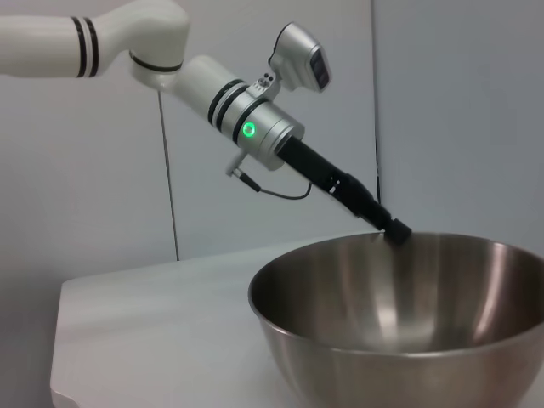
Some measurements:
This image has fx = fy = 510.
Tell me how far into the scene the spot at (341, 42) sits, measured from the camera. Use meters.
0.952 meters
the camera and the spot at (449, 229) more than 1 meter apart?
no
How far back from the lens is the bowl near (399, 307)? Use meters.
0.481 meters
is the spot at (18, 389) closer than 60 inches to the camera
yes
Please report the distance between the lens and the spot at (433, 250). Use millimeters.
474 millimeters
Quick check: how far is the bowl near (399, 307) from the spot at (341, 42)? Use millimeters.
615 millimeters
